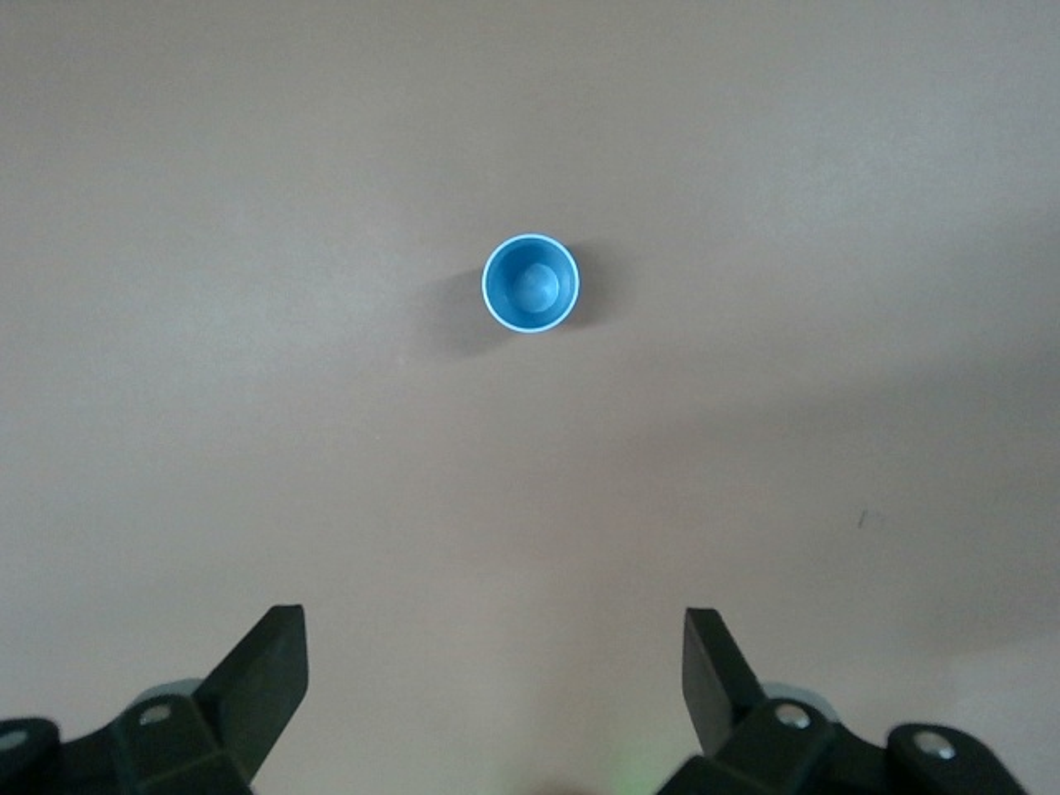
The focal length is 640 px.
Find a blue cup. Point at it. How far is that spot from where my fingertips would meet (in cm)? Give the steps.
Where the fingertips would meet: pixel (494, 647), depth ≈ 16.4 cm
Blue cup: pixel (532, 280), depth ≈ 58.6 cm
Ahead = object depth - fingertip depth = 58.6 - 16.4 = 42.2 cm
Right of the fingertips ≈ 0.8 cm
Down from the fingertips ≈ -17.5 cm
Total distance = √(ahead² + right² + down²) = √(42.2² + 0.8² + (-17.5)²) = 45.7 cm
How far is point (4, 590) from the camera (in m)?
0.661
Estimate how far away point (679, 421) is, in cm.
63.8
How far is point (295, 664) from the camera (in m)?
0.148
